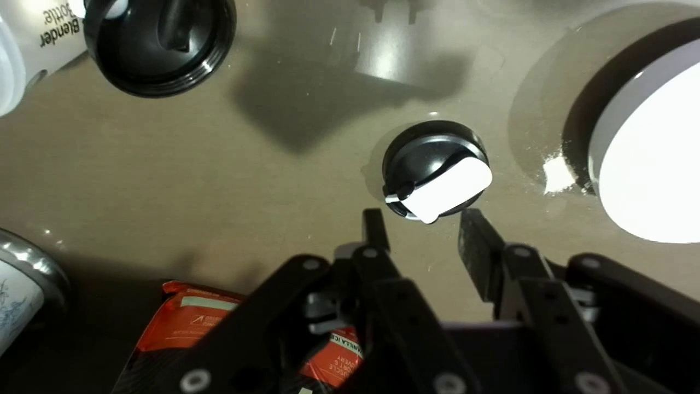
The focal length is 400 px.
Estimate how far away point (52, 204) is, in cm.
43.7
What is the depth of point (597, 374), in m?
0.07
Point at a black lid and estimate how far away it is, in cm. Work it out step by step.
Position in the image: (436, 143)
Edge pixels: (382, 172), (475, 134)
Apparent span = sqrt((475 - 382)**2 + (172 - 134)**2) = 100 px
Physical span ~ 8.8 cm
Depth = focal length * physical span / apparent span = 400 * 8.8 / 100 = 35.2 cm
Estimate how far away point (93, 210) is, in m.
0.44
